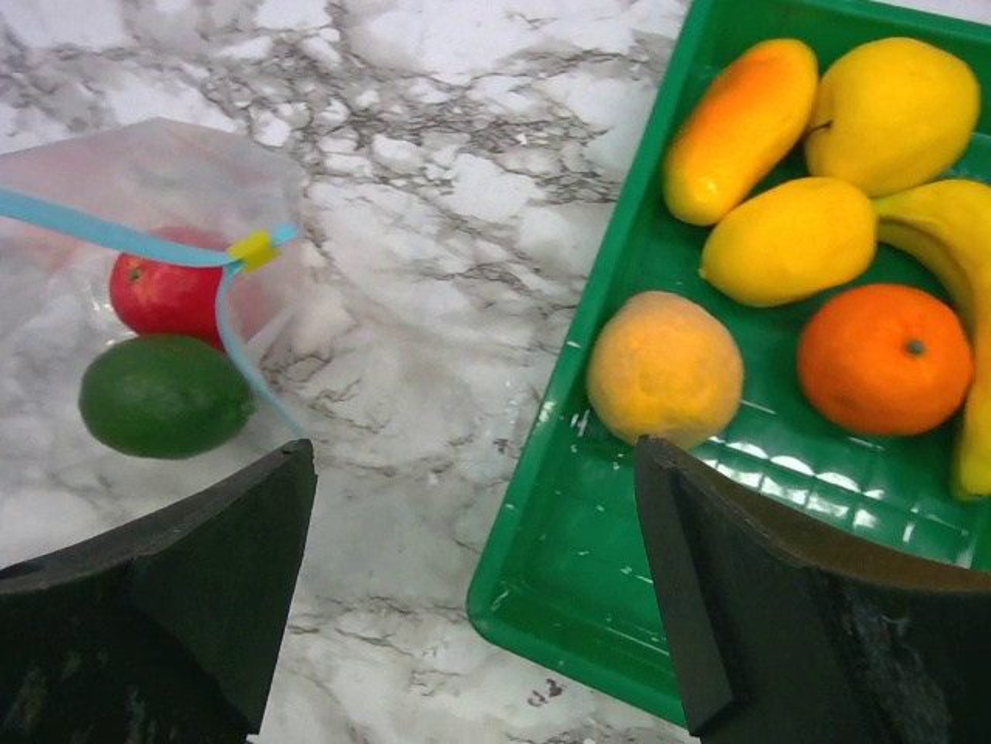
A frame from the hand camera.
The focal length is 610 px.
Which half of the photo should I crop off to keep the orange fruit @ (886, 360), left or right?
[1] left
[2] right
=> 1
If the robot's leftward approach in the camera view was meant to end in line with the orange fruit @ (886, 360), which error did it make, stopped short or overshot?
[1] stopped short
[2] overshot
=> 2
